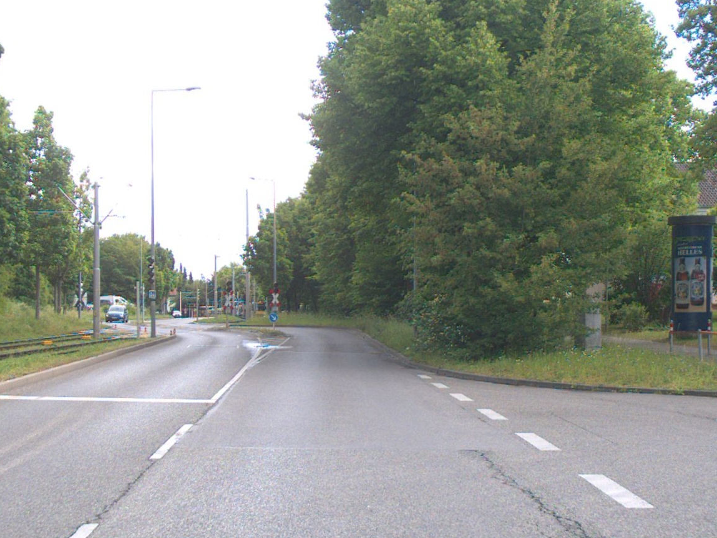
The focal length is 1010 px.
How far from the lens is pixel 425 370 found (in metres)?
25.6

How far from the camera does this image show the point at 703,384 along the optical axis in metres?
19.2

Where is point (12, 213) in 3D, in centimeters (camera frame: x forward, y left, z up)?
(4858, 1669, 253)

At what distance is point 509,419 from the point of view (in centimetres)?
1390

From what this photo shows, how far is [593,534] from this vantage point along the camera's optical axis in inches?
270

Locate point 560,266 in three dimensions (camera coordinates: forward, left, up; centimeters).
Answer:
(2457, -489, 5)

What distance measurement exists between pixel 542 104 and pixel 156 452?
18.3 m

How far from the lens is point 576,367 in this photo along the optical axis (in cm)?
2196

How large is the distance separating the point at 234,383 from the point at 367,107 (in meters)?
10.9

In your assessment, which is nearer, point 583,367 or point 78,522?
point 78,522

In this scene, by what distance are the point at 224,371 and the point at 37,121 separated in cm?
3942

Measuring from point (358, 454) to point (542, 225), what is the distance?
1659 centimetres

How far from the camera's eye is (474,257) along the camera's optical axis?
27015 millimetres

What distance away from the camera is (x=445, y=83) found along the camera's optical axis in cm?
2900

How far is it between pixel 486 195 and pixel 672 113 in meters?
28.5

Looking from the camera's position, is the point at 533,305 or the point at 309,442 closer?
the point at 309,442

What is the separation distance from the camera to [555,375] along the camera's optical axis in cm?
2175

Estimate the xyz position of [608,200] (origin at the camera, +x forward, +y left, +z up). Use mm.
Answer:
(26136, -6441, 1680)

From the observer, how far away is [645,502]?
7.97 metres

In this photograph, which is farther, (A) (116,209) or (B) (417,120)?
(A) (116,209)

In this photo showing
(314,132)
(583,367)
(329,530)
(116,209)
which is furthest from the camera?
(116,209)

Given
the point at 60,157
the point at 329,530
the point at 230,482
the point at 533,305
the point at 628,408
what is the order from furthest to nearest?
the point at 60,157 > the point at 533,305 > the point at 628,408 > the point at 230,482 > the point at 329,530

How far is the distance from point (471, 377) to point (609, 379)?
357 cm
